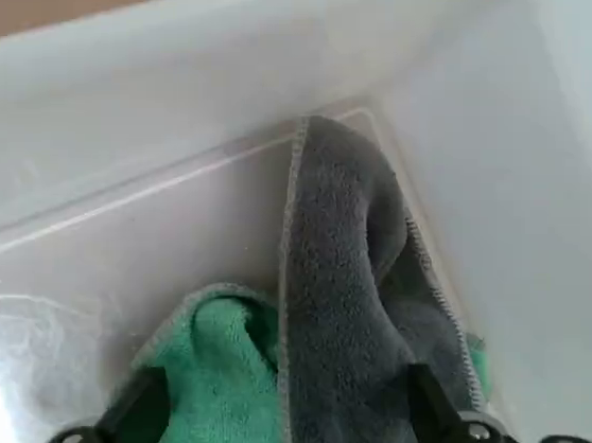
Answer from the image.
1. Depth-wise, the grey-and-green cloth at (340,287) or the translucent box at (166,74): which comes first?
the translucent box
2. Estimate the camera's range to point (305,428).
14.3 centimeters
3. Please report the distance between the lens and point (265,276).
17.4 centimeters
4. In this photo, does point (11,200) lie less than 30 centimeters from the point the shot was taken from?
yes
